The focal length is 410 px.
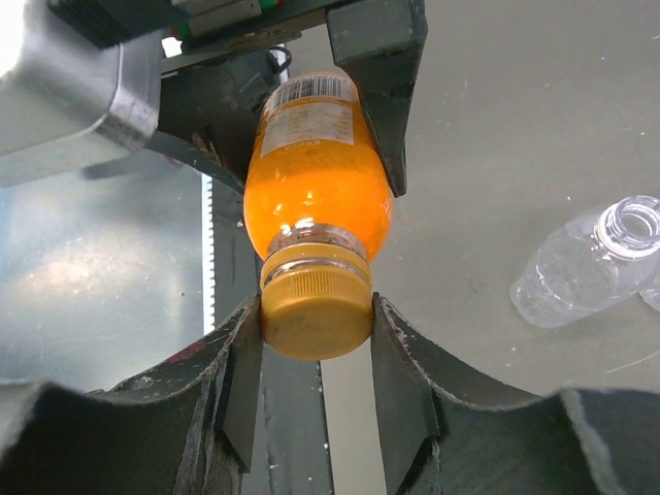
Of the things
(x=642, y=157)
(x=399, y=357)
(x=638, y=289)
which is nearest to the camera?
(x=399, y=357)

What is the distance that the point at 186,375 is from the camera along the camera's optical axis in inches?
3.07

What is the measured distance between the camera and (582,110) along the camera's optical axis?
1.463 feet

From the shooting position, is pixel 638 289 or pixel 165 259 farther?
pixel 165 259

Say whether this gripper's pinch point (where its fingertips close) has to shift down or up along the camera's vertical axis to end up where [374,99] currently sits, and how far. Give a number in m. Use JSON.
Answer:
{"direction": "up", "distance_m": 0.070}

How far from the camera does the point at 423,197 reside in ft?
1.497

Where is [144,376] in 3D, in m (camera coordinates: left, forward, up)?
(0.036, 0.079, -0.025)

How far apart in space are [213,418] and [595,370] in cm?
40.6

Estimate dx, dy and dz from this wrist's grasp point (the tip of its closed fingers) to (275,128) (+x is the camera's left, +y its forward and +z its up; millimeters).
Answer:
(18, 16, 70)

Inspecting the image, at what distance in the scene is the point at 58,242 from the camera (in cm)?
54.6

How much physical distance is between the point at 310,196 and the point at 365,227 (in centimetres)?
2.4

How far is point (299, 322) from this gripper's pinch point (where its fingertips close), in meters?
0.020

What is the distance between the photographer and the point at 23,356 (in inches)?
19.78

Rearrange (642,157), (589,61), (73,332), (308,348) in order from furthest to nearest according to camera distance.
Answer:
(73,332)
(589,61)
(642,157)
(308,348)

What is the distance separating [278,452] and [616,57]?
0.570 meters

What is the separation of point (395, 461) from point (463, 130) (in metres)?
0.448

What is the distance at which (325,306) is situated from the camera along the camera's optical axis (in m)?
0.127

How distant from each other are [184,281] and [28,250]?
0.254m

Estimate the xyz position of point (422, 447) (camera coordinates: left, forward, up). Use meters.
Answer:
(-0.015, 0.065, -0.032)

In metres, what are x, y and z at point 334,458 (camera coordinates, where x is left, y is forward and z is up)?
(-0.005, 0.392, -0.202)

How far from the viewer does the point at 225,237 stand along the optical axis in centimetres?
49.0

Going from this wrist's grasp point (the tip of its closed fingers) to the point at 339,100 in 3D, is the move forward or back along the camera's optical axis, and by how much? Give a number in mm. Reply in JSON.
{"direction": "forward", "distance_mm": 21}

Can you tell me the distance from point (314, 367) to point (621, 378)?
28.6cm

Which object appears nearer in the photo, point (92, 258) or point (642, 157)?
point (642, 157)

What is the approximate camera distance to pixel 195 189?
0.526 meters

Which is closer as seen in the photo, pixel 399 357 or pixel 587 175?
pixel 399 357

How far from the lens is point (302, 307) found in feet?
0.414
